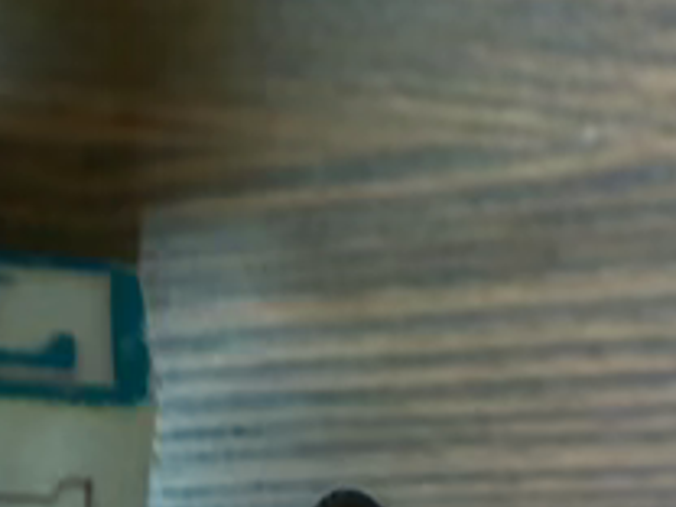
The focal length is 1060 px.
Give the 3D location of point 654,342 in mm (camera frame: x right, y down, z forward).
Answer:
(34, 10, 133)

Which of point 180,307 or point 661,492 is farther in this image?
point 661,492

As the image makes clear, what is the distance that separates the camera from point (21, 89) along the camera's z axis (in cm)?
10.3

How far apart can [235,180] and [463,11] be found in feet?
0.09

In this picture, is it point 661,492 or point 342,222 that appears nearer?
point 342,222

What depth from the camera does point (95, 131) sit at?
4.20 inches

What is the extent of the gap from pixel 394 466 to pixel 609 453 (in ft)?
0.08

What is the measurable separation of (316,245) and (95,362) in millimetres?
33

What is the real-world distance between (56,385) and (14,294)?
0.02 m

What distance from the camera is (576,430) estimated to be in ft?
0.44

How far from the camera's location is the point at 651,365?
134mm

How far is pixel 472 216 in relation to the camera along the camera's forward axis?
0.397 ft

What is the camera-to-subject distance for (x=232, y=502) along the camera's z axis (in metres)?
0.13

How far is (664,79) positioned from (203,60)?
0.05 metres

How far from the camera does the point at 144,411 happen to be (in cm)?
8.8

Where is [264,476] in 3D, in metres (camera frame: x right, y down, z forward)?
(-0.009, 0.026, 0.128)

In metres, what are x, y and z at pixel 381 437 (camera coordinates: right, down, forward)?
(0.004, 0.021, 0.130)

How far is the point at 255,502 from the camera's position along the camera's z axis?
129mm

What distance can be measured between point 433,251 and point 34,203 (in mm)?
44

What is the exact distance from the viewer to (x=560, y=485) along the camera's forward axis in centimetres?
13.8

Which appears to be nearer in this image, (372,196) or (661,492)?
(372,196)
